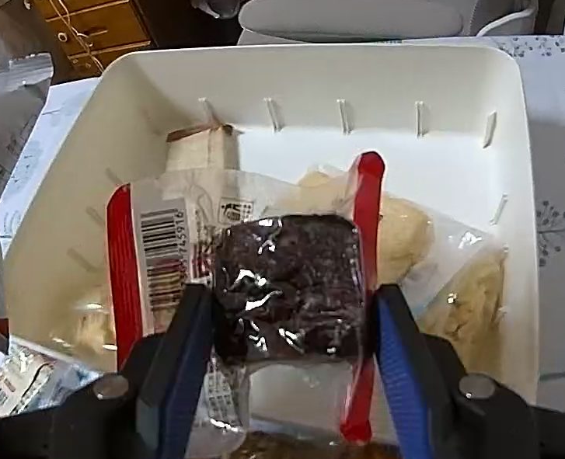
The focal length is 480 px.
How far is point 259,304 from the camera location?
11.8 centimetres

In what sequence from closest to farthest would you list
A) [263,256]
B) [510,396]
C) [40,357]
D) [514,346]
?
[510,396] < [263,256] < [514,346] < [40,357]

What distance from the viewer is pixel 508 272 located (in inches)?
9.64

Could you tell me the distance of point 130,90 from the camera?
14.73 inches

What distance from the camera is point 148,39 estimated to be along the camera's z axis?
1228mm

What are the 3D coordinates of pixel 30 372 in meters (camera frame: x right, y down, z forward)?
(-0.194, 0.116, 0.323)

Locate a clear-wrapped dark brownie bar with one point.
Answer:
[286, 290]

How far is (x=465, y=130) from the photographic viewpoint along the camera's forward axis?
12.96 inches

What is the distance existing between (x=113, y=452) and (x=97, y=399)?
1.1cm

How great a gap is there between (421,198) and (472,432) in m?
0.273

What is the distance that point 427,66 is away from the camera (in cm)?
29.2

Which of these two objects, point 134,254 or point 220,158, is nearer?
point 134,254

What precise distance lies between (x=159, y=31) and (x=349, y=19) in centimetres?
99.1

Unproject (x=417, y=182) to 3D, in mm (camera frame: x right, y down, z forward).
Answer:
(98, -33, 336)

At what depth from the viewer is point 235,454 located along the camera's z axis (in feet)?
0.792

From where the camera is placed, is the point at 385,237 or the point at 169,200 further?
the point at 385,237

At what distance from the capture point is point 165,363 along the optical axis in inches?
3.41

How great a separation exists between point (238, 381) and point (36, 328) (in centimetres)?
24.5
